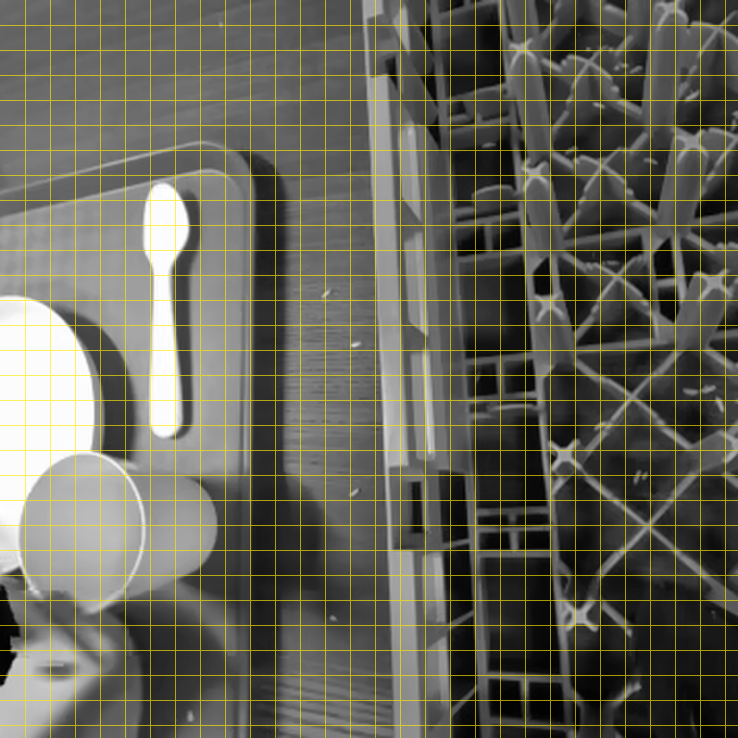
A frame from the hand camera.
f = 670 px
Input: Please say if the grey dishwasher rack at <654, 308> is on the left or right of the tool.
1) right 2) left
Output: 1)
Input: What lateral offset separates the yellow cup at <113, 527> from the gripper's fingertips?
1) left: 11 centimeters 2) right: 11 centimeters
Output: 1)
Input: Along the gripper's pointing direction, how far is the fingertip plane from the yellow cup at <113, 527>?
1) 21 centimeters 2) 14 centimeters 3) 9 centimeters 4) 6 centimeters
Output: 1)
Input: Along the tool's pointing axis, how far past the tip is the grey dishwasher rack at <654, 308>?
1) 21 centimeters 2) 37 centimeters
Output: 1)
